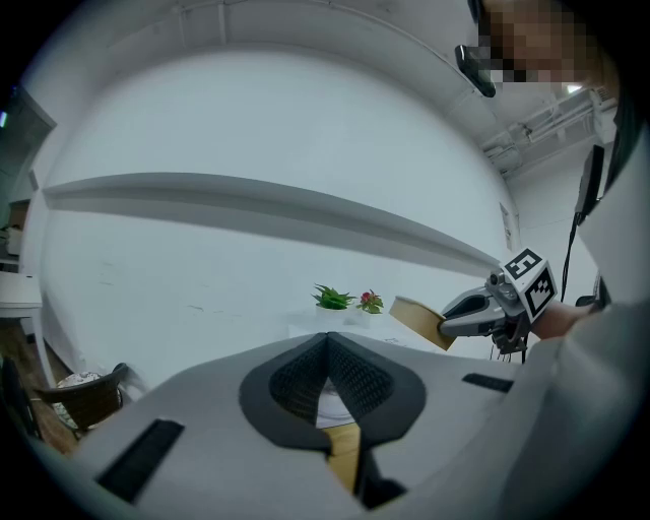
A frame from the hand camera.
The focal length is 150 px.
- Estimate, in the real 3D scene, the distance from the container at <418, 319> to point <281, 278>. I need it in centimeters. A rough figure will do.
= 52
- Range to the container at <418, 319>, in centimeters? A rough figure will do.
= 23
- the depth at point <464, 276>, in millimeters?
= 982
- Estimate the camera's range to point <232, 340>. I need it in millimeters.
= 533
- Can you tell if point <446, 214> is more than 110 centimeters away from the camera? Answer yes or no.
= no
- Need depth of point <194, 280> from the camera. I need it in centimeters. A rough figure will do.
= 52
